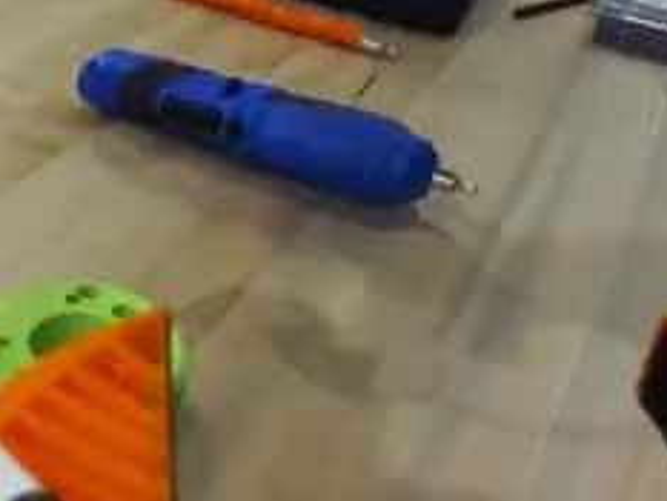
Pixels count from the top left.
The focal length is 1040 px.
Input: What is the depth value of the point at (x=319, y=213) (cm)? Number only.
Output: 55.7
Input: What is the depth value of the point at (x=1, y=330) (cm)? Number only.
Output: 39.4
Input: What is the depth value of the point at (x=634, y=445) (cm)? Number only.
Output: 45.4
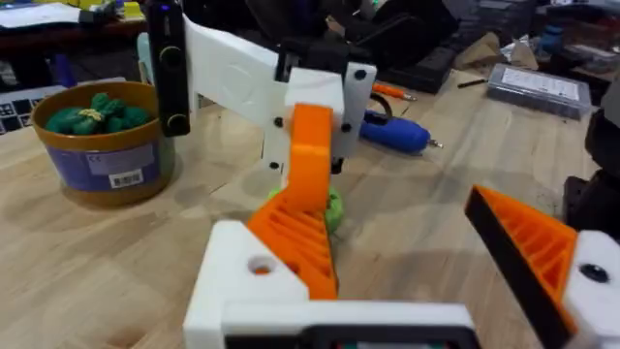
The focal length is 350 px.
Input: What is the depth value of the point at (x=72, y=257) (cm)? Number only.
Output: 34.1
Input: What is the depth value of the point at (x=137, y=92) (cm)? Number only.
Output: 45.0
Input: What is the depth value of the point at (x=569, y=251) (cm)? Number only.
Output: 11.9
